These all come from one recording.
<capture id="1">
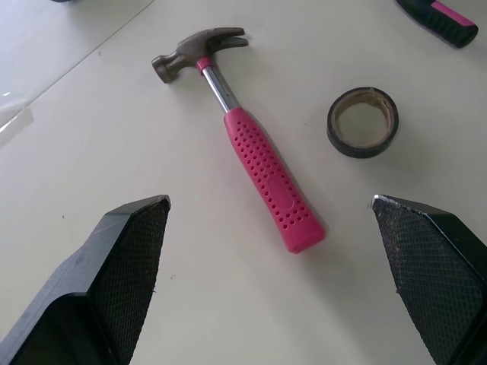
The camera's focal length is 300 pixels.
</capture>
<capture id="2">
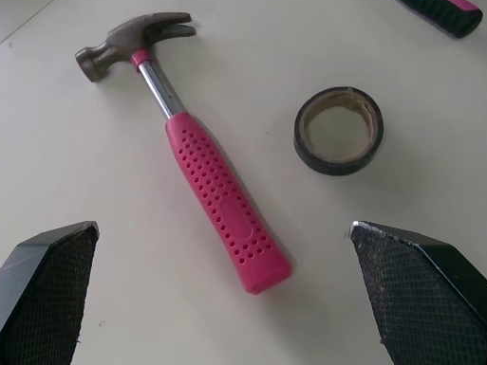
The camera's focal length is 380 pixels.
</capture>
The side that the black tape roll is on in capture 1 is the right.
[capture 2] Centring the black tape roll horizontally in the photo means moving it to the left.
